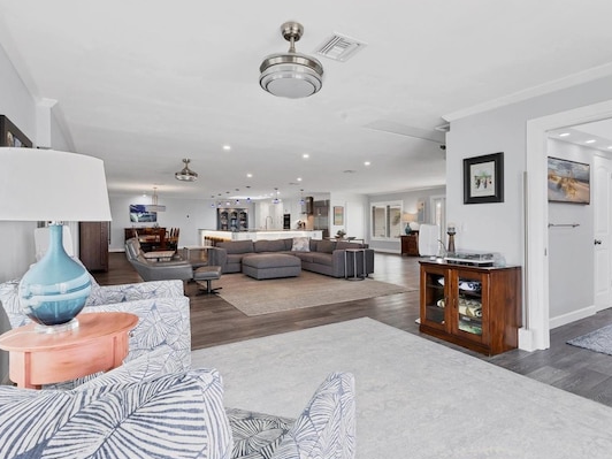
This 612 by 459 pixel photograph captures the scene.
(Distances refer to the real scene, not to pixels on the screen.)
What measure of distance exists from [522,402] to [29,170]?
2.96 meters

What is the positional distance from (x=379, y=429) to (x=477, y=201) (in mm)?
2537

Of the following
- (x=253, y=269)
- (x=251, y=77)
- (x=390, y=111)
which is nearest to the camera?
(x=251, y=77)

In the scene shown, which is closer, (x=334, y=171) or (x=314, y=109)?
(x=314, y=109)

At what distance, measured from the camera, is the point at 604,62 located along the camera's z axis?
2493 mm

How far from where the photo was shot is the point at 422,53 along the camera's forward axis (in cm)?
243

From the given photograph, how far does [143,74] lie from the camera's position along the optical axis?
286 centimetres

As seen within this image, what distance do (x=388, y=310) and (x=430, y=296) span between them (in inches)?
41.0

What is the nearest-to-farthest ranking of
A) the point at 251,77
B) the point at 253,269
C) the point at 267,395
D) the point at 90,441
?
1. the point at 90,441
2. the point at 267,395
3. the point at 251,77
4. the point at 253,269

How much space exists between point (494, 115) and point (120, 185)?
10.4 meters

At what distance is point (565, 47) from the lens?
90.8 inches

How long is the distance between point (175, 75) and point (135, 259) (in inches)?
142

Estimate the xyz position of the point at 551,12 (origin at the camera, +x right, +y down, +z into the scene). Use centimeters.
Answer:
(140, -123, 192)

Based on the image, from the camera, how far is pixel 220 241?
1021cm

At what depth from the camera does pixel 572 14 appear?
6.37ft

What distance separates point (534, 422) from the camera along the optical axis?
1.96m

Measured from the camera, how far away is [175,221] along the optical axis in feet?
51.3

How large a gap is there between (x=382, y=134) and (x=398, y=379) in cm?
318

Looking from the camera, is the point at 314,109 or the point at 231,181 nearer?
the point at 314,109

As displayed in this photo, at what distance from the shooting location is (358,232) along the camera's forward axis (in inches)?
532

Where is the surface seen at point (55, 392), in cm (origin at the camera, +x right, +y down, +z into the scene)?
(-40, 26, 58)

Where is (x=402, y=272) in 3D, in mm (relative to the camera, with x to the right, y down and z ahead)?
(2258, 996, 8051)

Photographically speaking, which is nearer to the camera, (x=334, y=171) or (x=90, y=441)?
(x=90, y=441)
